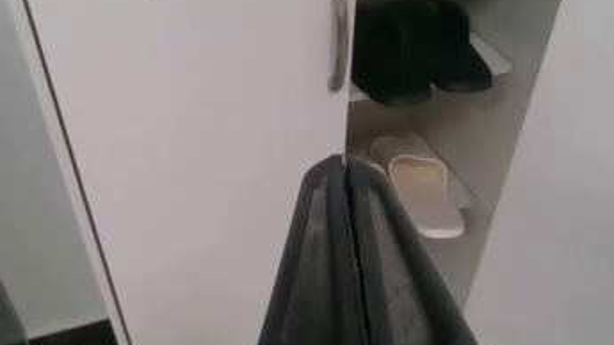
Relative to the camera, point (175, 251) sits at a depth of 55.4 cm.
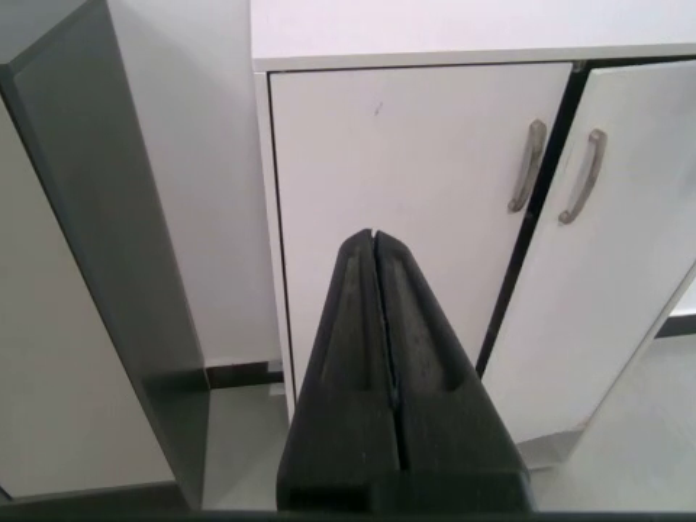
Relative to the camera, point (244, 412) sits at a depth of 95.8 cm.
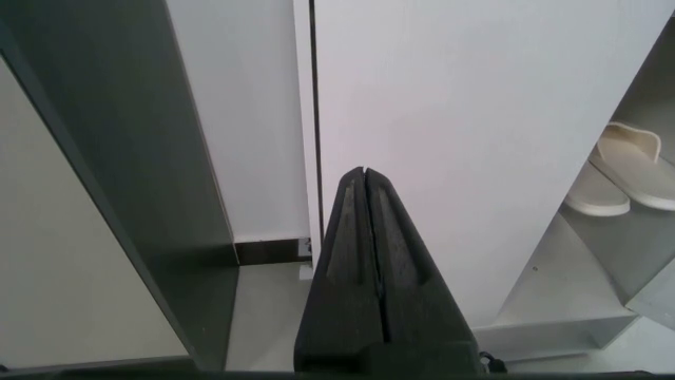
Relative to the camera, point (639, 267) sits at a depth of 50.1 cm.
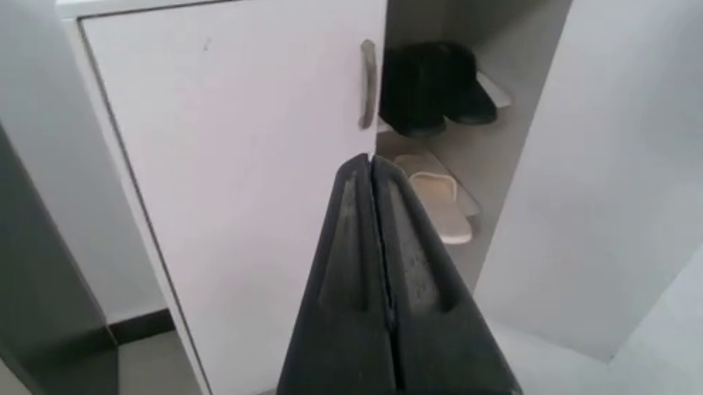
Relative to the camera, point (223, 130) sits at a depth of 40.3 cm.
